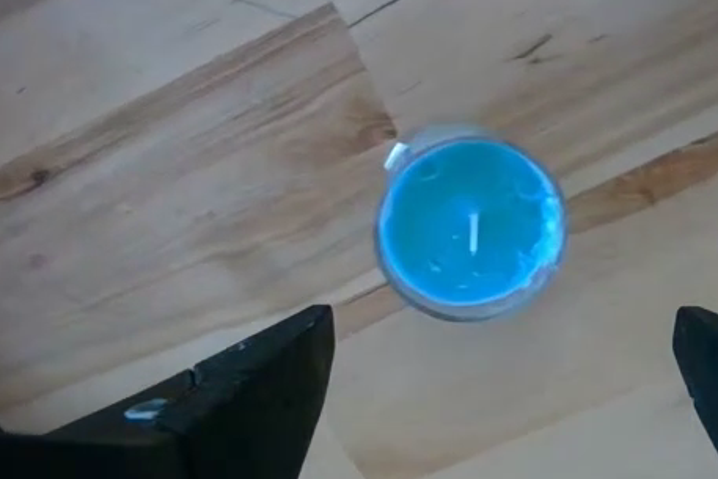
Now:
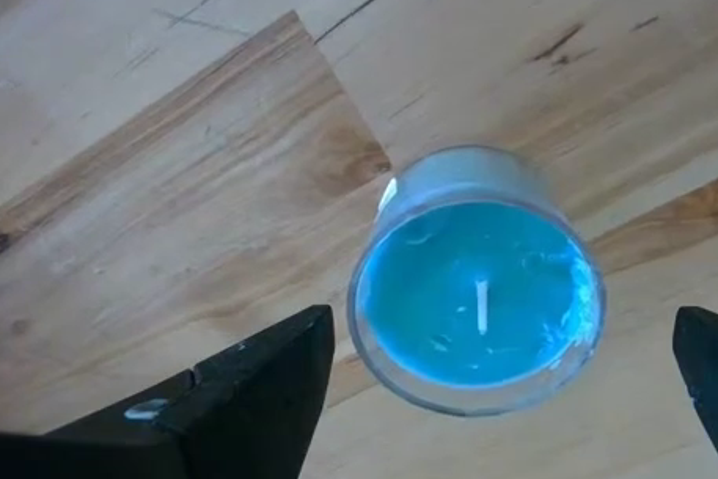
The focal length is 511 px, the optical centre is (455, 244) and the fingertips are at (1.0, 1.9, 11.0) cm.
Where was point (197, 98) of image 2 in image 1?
[245, 62]
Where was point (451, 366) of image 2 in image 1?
[446, 285]
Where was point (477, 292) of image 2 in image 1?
[470, 223]
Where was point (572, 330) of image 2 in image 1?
[540, 256]
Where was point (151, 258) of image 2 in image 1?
[178, 200]
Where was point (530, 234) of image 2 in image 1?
[514, 176]
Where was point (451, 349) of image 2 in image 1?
[445, 271]
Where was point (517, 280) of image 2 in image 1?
[501, 213]
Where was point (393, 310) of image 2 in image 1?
[405, 233]
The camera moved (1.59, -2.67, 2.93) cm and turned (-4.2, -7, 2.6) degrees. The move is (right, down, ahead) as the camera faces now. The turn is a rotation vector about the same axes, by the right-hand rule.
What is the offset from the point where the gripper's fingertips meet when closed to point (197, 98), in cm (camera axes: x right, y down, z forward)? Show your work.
In image 1: (245, 62)
Lens distortion: small
With the camera's turn undone = (245, 62) rotated by (4.2, 7, -2.6) degrees = (301, 36)
Shift in x = 301 - 197 = 104 px
Pixels from centre = 301 - 455 = -154 px
Depth = (focal length · move right - pixels from centre · move ahead) / shift = (511 · 1.59 - (-154) · 2.93) / 104 = (812.49 - (-451.22)) / 104 = 1263.71 / 104 = 12.2 cm
Right of the camera = (x - centre x) · depth / focal length = (197 - 455) · 12.2 / 511 = -6.2 cm
Down from the camera = (y - centre y) · depth / focal length = (98 - 244) · 12.2 / 511 = -3.5 cm
From the fingertips = (right, down, depth) - fingertips = (-6.2, -3.5, 12.2) - (1.0, 1.9, 11.0) = (-7.2, -5.4, 1.2) cm
Is that point where the fingertips would close? no
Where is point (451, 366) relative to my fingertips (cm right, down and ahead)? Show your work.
In image 1: (446, 285)
Lens distortion: small
With the camera's turn undone = (446, 285) rotated by (4.2, 7, -2.6) degrees = (510, 246)
Shift in y = 246 - 366 = -120 px
Pixels from centre = 246 - 244 = 2 px
Depth = (focal length · move down - pixels from centre · move ahead) / shift = (511 · (-2.67) - 2 · 2.93) / (-120) = (-1364.37 - 5.86) / (-120) = -1370.23 / (-120) = 11.4 cm
Right of the camera = (x - centre x) · depth / focal length = (451 - 455) · 11.4 / 511 = -0.1 cm
Down from the camera = (y - centre y) · depth / focal length = (366 - 244) · 11.4 / 511 = 2.7 cm
From the fingertips = (right, down, depth) - fingertips = (-0.1, 2.7, 11.4) - (1.0, 1.9, 11.0) = (-1.1, 0.8, 0.4) cm
Is that point where the fingertips would close? yes
